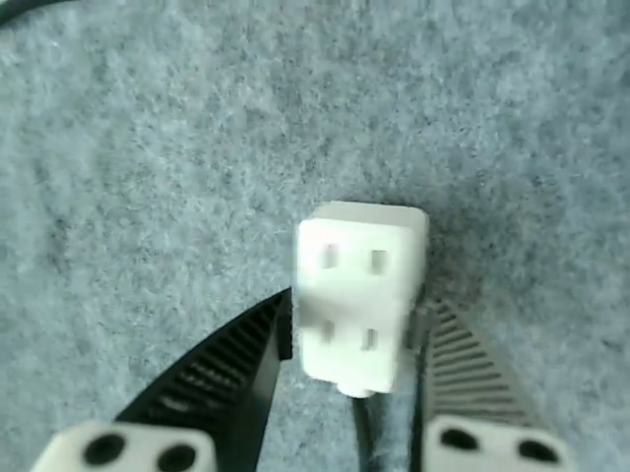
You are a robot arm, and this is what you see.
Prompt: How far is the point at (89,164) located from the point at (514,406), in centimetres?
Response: ~14.5 centimetres

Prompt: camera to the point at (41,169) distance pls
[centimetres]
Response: ~16.2 centimetres

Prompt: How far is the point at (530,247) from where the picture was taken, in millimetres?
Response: ~118 millimetres

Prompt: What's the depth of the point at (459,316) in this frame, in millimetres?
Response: ~114 millimetres

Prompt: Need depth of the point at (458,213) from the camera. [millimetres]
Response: ~121 millimetres

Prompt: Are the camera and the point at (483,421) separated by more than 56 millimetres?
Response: yes

